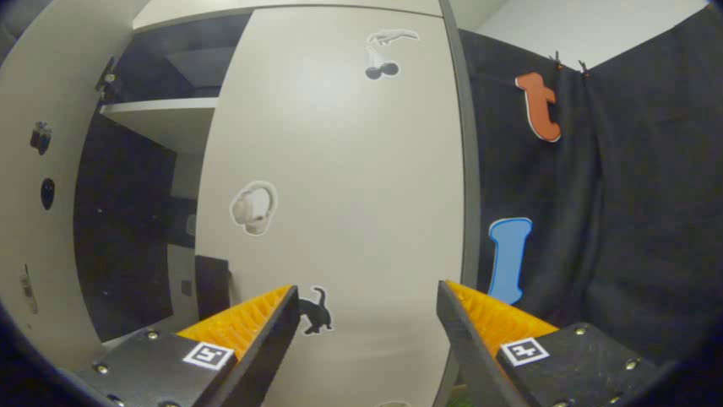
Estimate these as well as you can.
Measured in 3D, the distance from pixel (194,185) to pixel (351,127) is 41.8 centimetres.
Of pixel (160,268) and pixel (351,127), the more remote from the camera is pixel (160,268).
The estimated depth of pixel (526,35) from the camera is 120.0 centimetres.
Pixel (468,246) and pixel (254,69) sit about 28.6 centimetres from each other.
Taking depth into account, pixel (526,35) and pixel (386,186) are 186.9 centimetres apart.
Pixel (468,246) is at a depth of 23.4 centimetres.
Looking through the camera, pixel (194,185) is about 48.0 centimetres away.
The distance from the camera to pixel (254,69) is 22.6 centimetres.
